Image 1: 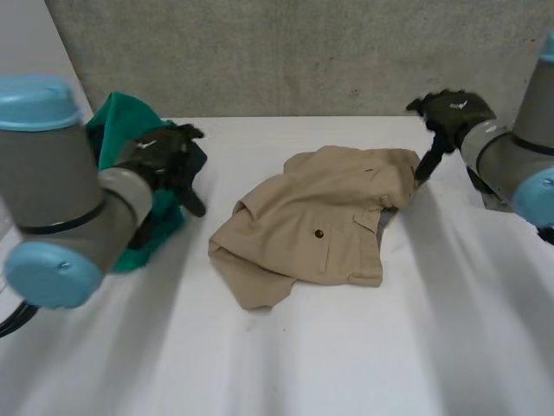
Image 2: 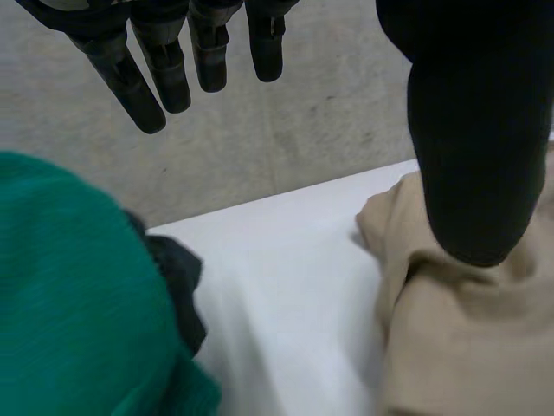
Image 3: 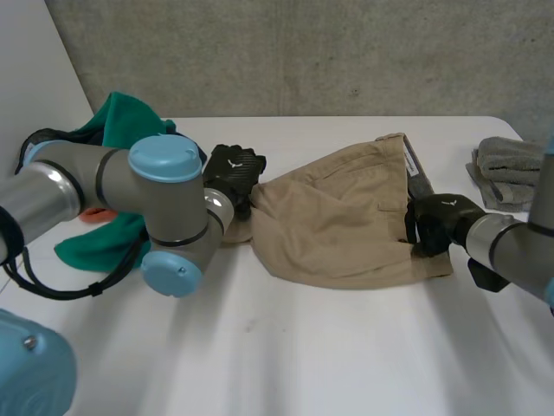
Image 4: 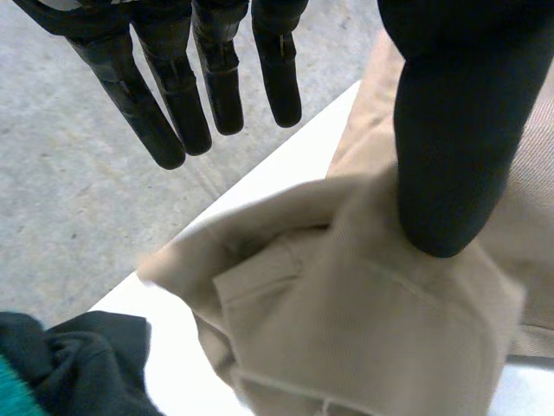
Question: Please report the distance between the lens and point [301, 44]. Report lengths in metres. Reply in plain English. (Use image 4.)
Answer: About 0.630 m from the camera.

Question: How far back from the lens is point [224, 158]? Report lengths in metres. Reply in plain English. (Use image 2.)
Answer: It's 0.650 m away.

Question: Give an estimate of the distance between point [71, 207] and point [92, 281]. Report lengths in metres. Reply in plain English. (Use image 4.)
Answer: Just about 0.120 m.

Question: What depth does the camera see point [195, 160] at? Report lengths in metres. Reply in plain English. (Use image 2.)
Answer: It's about 0.637 m away.

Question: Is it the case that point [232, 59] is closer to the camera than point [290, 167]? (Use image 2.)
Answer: Yes.

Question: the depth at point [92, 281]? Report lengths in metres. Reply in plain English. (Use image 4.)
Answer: Point [92, 281] sits about 0.527 m away.

